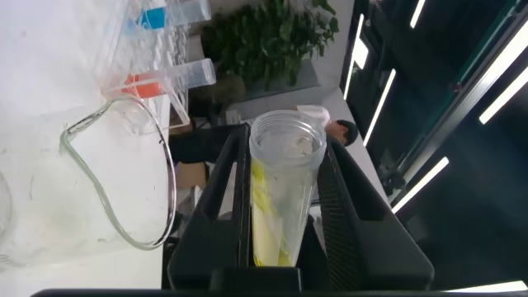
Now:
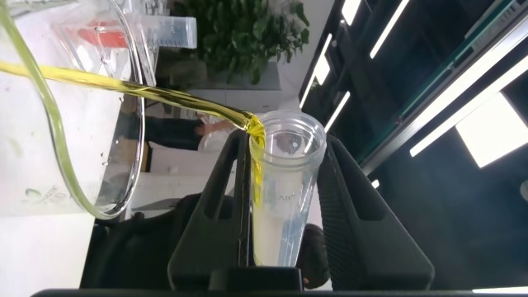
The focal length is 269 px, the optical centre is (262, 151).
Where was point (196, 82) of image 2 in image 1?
[236, 96]
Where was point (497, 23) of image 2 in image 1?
out of view
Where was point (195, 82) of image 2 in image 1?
[235, 97]
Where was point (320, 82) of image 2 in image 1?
[361, 67]
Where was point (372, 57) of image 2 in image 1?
[413, 26]
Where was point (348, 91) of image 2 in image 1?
[393, 69]
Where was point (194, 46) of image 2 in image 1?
[213, 81]
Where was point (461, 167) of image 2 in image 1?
out of view
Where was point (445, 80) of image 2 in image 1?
[508, 29]
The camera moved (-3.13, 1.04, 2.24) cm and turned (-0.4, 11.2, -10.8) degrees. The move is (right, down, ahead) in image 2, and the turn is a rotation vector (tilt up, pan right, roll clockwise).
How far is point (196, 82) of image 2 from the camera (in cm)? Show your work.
Same point in image 1: (236, 96)
Lens distortion: small
Without the rotation = (236, 96) rotated by (0.4, -11.2, 10.8) degrees = (193, 83)
Parallax in x = 193 − 196 = -3 px, too small to triangulate
Depth by eye ≈ 273.5 cm
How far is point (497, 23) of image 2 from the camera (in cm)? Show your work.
Same point in image 1: out of view, so can't triangulate
Depth by eye ≈ 239.5 cm
